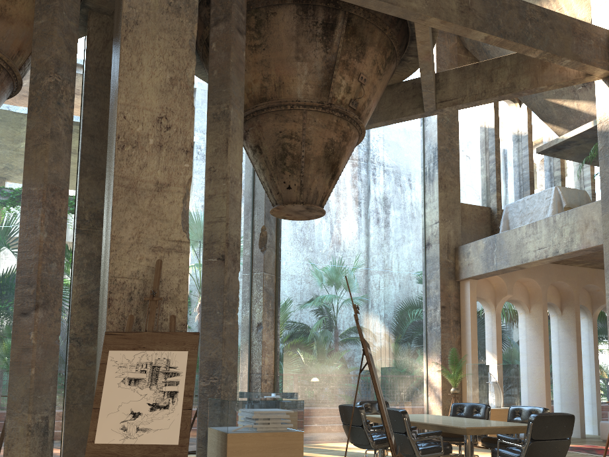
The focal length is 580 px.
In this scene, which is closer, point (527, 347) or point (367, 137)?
point (527, 347)

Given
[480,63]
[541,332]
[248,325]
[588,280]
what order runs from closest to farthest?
1. [480,63]
2. [541,332]
3. [588,280]
4. [248,325]

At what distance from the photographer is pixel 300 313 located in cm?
5133

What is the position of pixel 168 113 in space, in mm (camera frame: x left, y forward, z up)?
(1132, 5062, 947)

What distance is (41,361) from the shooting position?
18.1 feet

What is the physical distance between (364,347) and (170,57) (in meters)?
2.94

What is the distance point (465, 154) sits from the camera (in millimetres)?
60220

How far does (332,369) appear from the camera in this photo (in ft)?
150

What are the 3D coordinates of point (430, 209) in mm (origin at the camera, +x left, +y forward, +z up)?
(-2721, 12729, 403)

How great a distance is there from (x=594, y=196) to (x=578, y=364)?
13.7 feet

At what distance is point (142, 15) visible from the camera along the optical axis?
5.18m

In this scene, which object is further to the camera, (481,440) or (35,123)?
(481,440)

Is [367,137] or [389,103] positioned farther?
[367,137]

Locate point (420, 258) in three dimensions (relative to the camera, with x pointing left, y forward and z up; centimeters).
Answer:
(-1125, 5650, -296)

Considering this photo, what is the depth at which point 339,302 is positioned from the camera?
160 feet

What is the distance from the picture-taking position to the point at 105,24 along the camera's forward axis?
346 inches

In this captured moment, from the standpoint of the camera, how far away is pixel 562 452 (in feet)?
19.1

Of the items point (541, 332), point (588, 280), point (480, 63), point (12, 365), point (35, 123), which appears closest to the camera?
point (12, 365)

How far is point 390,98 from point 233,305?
5.59m

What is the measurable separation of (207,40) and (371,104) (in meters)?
2.49

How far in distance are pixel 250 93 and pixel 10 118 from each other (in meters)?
38.8

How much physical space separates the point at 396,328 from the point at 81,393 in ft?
146

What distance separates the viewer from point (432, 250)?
12.4 metres
